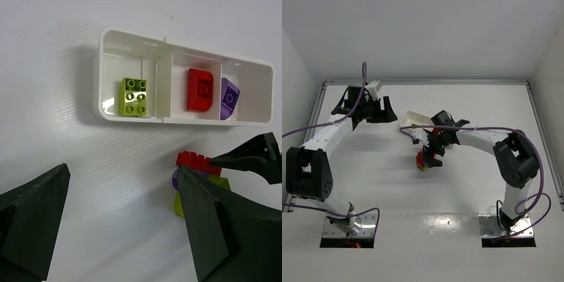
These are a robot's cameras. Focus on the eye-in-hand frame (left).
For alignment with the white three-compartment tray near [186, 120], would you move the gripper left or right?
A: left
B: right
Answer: B
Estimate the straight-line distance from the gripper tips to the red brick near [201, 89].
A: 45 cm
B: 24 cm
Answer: B
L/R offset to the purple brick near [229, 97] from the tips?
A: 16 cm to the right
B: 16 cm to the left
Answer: A
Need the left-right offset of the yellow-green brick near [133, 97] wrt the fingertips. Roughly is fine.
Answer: 1 cm to the right.
